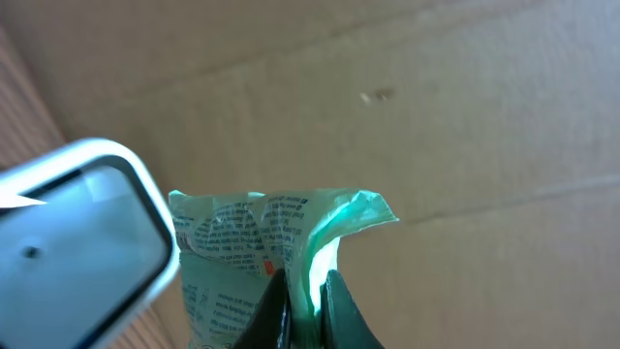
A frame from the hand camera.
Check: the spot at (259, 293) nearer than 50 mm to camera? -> no
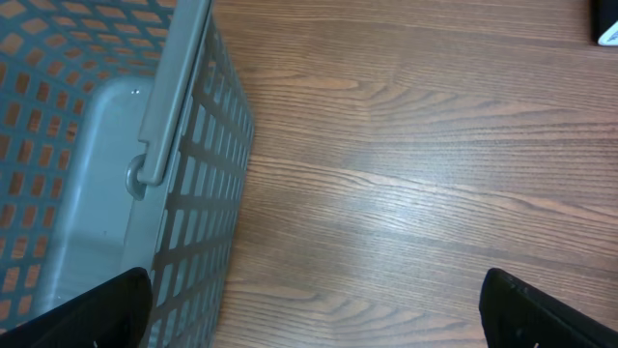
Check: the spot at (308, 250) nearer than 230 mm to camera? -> no
